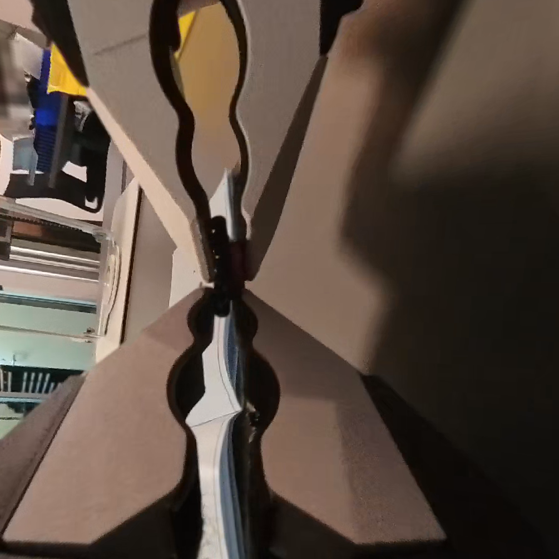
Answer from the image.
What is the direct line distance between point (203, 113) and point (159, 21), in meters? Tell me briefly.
About 0.218 m.
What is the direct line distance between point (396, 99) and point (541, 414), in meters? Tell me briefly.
About 0.104 m.
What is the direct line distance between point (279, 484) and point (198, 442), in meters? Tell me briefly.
About 0.163 m.
